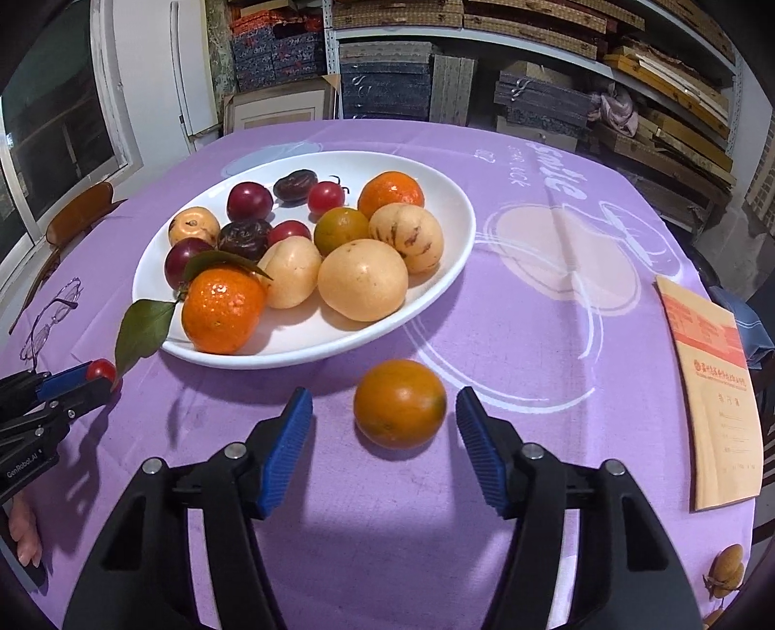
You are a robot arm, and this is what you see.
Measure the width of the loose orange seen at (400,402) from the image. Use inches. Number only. 1.4
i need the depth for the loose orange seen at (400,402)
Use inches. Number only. 4.1
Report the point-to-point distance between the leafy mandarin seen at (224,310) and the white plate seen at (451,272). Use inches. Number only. 4.3
